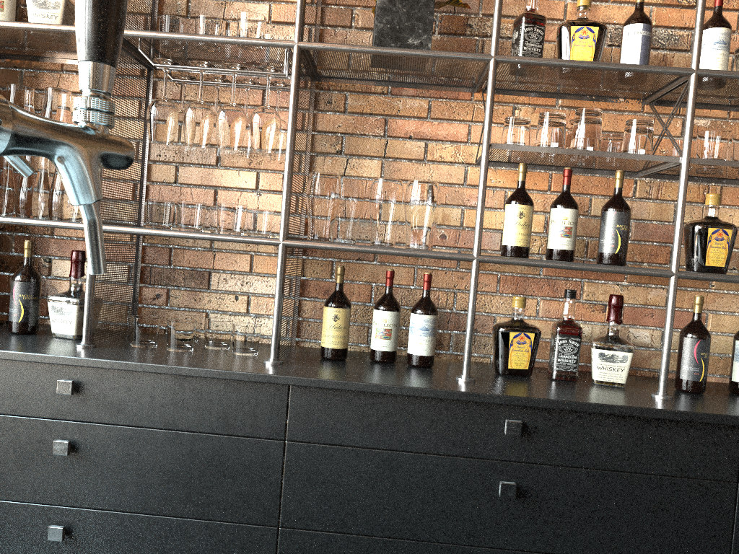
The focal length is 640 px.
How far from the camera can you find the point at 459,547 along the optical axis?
175 cm

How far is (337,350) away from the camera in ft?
6.55

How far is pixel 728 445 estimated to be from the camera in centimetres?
171

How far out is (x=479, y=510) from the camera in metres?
1.74

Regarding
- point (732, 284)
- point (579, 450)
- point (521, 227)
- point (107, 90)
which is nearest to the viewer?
point (107, 90)

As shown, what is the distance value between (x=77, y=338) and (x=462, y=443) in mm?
1223

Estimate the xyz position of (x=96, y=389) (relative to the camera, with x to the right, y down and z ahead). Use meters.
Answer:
(-0.76, 0.31, 1.78)

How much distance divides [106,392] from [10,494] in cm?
40

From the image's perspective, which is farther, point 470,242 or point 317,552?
point 470,242

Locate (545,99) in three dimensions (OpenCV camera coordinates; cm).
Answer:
(60, -60, 217)

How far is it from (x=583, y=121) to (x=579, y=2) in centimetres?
38

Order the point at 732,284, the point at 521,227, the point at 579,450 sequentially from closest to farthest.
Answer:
the point at 579,450, the point at 521,227, the point at 732,284

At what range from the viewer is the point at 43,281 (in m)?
2.26

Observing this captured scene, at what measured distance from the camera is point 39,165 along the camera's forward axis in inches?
79.2

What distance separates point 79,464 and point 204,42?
1273 millimetres

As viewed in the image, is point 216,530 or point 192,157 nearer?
point 216,530

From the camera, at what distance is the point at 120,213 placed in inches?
81.8

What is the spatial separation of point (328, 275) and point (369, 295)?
0.16m

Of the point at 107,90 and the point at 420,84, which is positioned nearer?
the point at 107,90

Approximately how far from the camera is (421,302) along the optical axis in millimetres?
2002

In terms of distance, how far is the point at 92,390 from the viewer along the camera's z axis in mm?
1776

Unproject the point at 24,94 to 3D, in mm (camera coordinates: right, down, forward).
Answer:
(-1080, -574, 2007)

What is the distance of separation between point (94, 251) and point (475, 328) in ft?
6.29
